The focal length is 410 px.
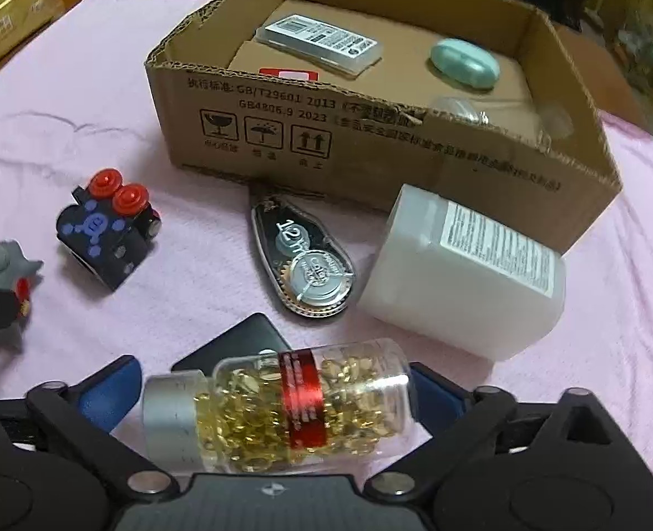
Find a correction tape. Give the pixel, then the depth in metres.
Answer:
[303,258], 0.206 metres

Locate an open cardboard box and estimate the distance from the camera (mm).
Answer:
[370, 147], 196 mm

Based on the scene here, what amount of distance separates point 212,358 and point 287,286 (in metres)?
0.051

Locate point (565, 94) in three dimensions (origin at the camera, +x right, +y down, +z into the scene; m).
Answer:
(0.180, -0.124, 0.250)

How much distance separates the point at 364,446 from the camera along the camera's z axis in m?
0.119

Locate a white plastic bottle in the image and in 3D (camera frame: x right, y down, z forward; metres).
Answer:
[464, 274], at (0.055, 0.004, 0.158)

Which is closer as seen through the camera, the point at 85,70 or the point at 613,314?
the point at 613,314

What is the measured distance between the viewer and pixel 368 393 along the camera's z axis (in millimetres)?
119

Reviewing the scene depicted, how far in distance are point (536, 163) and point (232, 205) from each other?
0.165 m

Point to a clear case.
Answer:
(320,39)

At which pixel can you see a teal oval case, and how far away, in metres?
(464, 64), 0.290 metres

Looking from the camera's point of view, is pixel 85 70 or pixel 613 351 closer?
pixel 613 351

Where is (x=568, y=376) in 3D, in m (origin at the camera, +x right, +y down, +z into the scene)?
(0.142, 0.063, 0.204)

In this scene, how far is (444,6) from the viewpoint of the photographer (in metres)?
0.330

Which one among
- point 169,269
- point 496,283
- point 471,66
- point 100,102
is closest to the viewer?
point 496,283

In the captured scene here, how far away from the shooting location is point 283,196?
0.743 ft

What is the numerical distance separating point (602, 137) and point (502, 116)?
0.340 ft

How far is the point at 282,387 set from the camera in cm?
12.3

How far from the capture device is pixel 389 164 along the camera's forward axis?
0.202 m

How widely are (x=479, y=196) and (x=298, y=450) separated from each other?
15.3 cm

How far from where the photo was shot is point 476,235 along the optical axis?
16.1 cm

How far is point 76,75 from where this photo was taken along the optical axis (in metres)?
0.280
